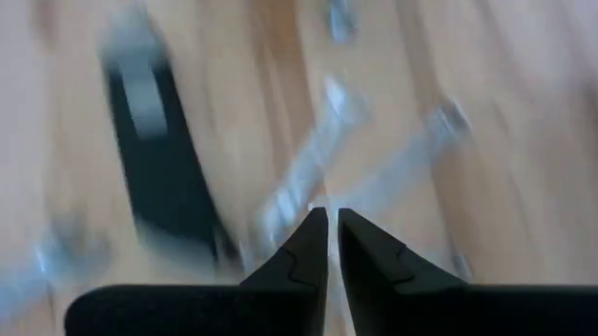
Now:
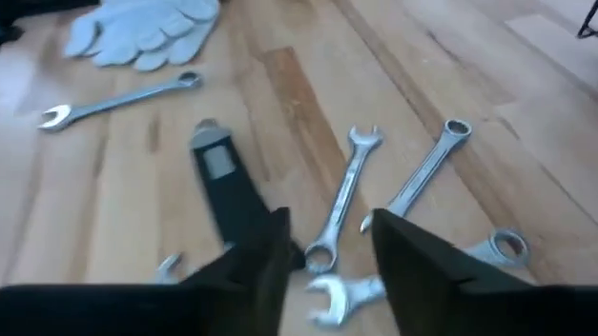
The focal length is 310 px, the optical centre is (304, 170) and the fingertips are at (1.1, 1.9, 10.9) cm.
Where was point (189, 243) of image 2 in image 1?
[91, 201]
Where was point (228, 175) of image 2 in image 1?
[161, 140]
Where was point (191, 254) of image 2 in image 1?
[94, 216]
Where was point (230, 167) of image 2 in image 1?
[165, 122]
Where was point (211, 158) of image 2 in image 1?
[136, 100]
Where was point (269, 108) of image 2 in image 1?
[232, 16]
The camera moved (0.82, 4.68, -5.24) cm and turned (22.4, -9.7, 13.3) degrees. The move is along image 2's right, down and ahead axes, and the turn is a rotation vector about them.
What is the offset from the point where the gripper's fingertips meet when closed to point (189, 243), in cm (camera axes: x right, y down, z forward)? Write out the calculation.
Match in image 1: (91, 201)
Lens distortion: small
With the camera's turn undone = (91, 201) rotated by (-22.4, 9.7, -13.3) degrees = (163, 372)
Parallax in y = 372 − 243 = 129 px
Pixels from centre = 372 − 170 = 202 px
Depth = (focal length × move down − pixels from centre × move ahead) / parallax = (310 × 4.68 − 202 × (-5.24)) / 129 = (1450.8 − (-1058.48)) / 129 = 2509.28 / 129 = 19.5 cm
Right of the camera = (x − centre x) × depth / focal length = (189 − 304) × 19.5 / 310 = -7.2 cm
Down from the camera = (y − centre y) × depth / focal length = (243 − 170) × 19.5 / 310 = 4.6 cm
From the fingertips = (right, down, depth) − fingertips = (-7.2, 4.6, 19.5) − (1.1, 1.9, 10.9) = (-8.3, 2.7, 8.6) cm
Is that point where the fingertips would close? no
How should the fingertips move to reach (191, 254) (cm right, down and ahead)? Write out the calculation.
Match in image 1: (94, 216)
Lens distortion: small
With the camera's turn undone = (94, 216) rotated by (-22.4, 9.7, -13.3) degrees = (166, 390)
Parallax in y = 390 − 254 = 136 px
Pixels from centre = 390 − 170 = 220 px
Depth = (focal length × move down − pixels from centre × move ahead) / parallax = (310 × 4.68 − 220 × (-5.24)) / 136 = (1450.8 − (-1152.8)) / 136 = 2603.6 / 136 = 19.1 cm
Right of the camera = (x − centre x) × depth / focal length = (191 − 304) × 19.1 / 310 = -7.0 cm
Down from the camera = (y − centre y) × depth / focal length = (254 − 170) × 19.1 / 310 = 5.2 cm
From the fingertips = (right, down, depth) − fingertips = (-7.0, 5.2, 19.1) − (1.1, 1.9, 10.9) = (-8.1, 3.3, 8.2) cm
Is that point where the fingertips would close? no
